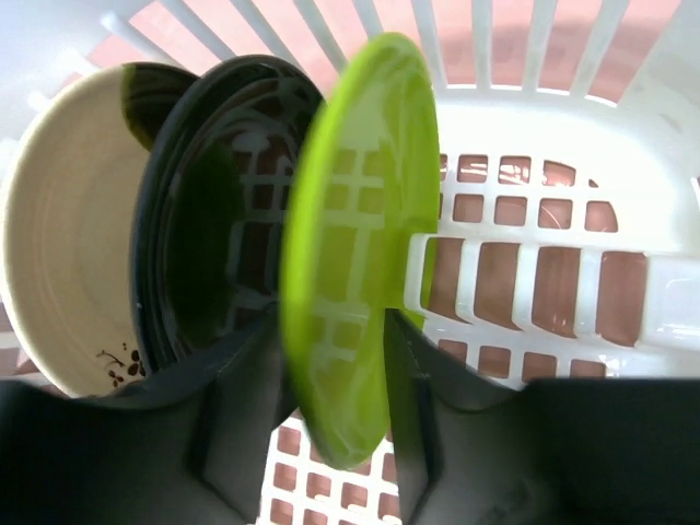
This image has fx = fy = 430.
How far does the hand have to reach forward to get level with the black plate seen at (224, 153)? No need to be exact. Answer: 0.04 metres.
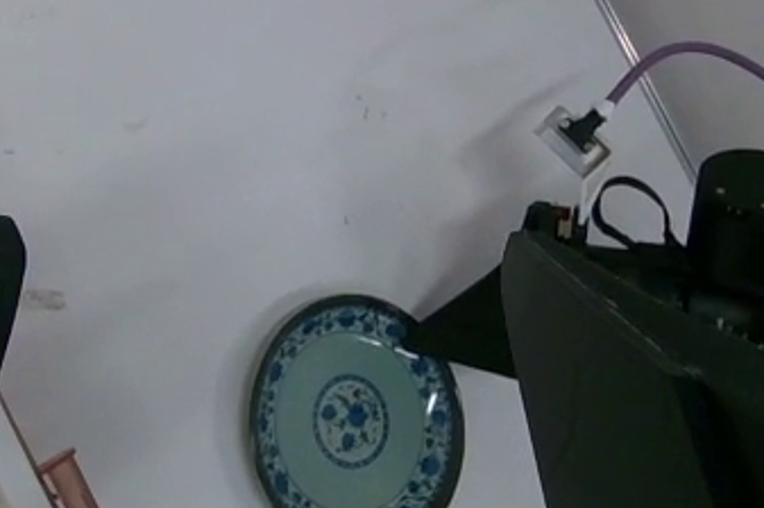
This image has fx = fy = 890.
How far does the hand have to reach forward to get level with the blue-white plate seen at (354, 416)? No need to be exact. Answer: 0.13 metres.
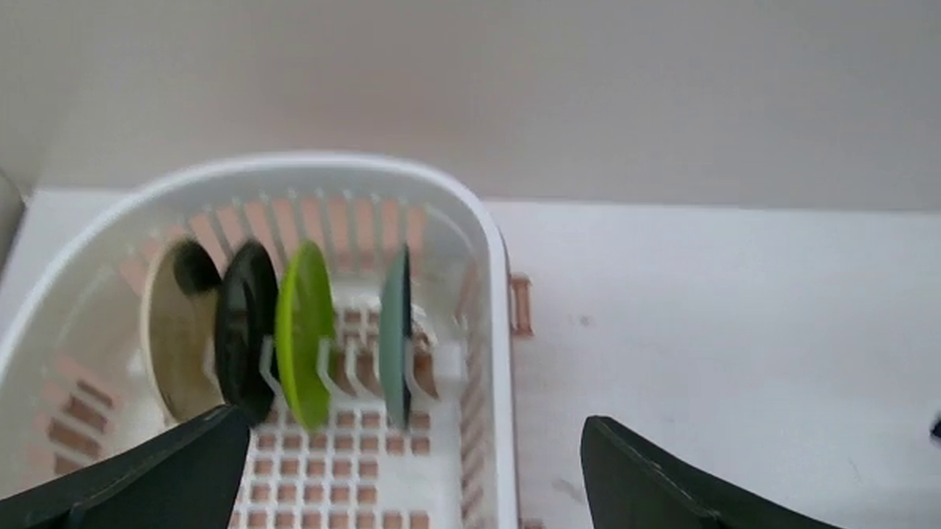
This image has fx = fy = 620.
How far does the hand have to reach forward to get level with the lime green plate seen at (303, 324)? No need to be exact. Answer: 0.22 metres.
